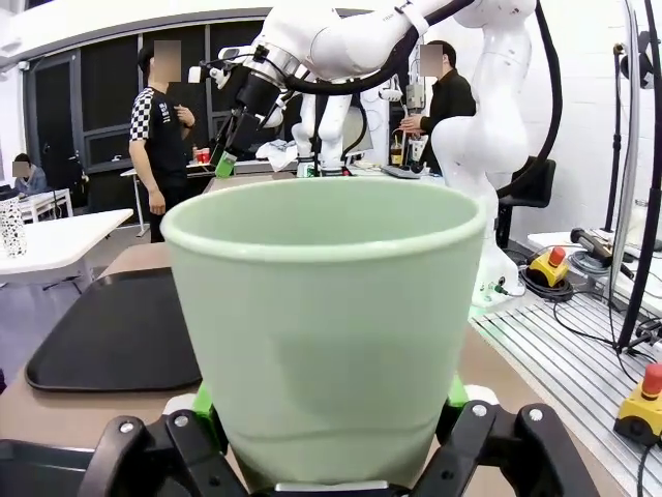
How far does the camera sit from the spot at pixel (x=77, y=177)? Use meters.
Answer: 4.044 m
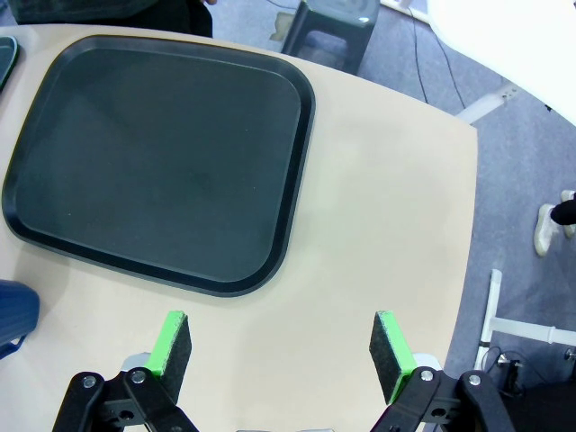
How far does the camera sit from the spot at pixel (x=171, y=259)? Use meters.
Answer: 0.312 m
